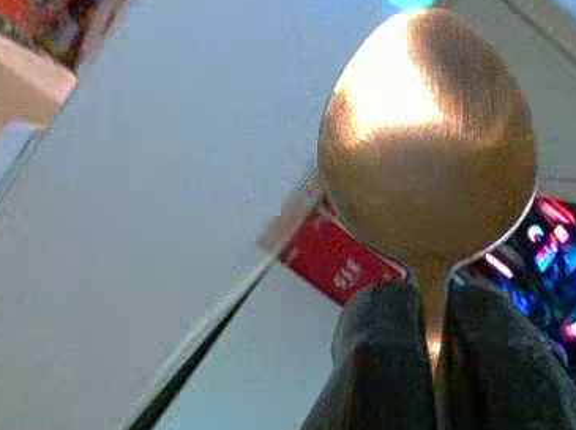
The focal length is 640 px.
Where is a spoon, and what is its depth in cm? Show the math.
Location: (425, 156)
Endpoints: (353, 233), (531, 127)
Apparent size = sqrt((531 - 353)^2 + (233 - 127)^2) = 207 px
Actual size: about 3.8 cm
Depth = focal length * actual size / apparent size = 640 * 3.8 / 207 = 11.7 cm
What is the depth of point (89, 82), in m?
0.244
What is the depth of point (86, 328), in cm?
26.2
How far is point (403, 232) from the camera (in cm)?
11.3
